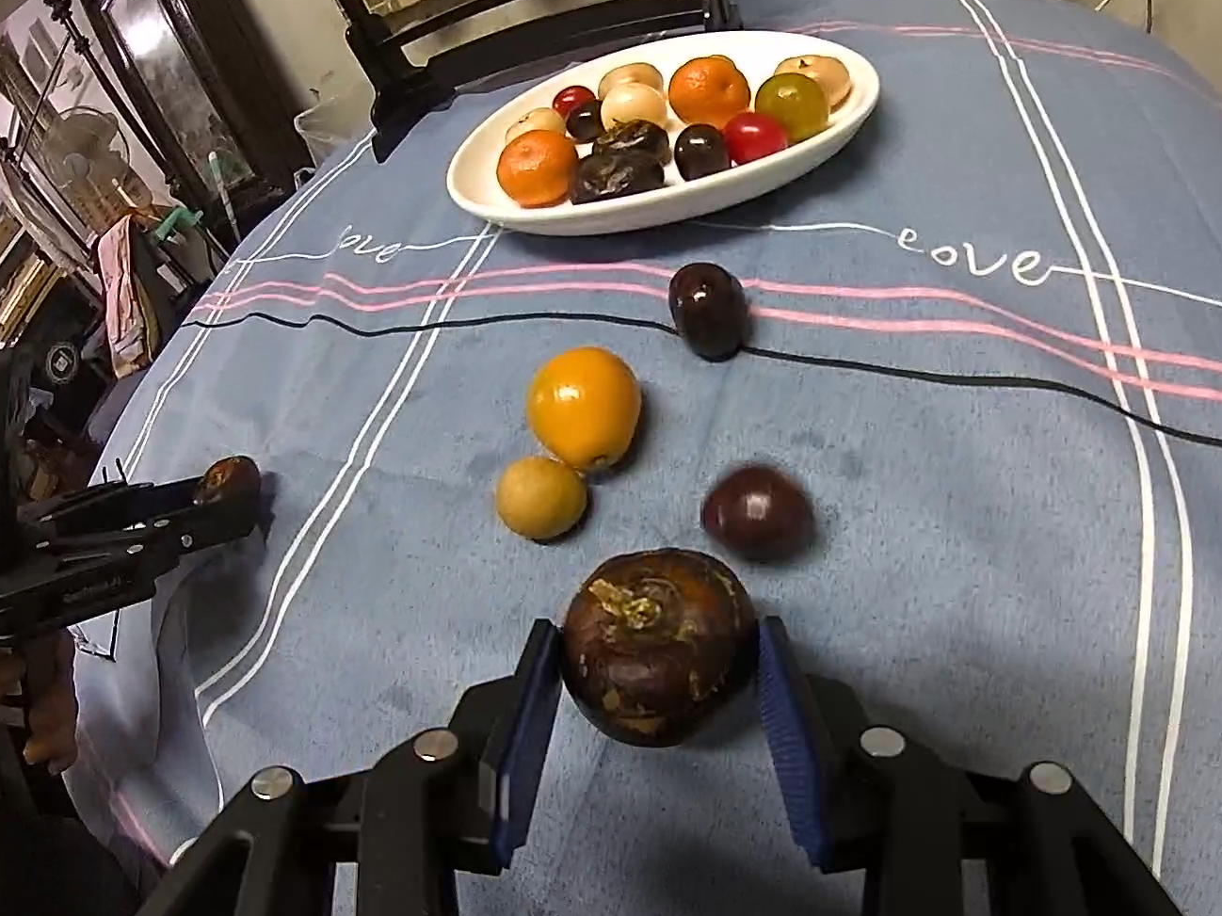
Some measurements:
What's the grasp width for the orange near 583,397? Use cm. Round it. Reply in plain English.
I'd say 4cm.
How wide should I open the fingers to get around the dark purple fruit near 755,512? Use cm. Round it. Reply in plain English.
It measures about 3cm.
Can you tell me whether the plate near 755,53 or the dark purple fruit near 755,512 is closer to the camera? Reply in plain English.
The dark purple fruit is closer to the camera.
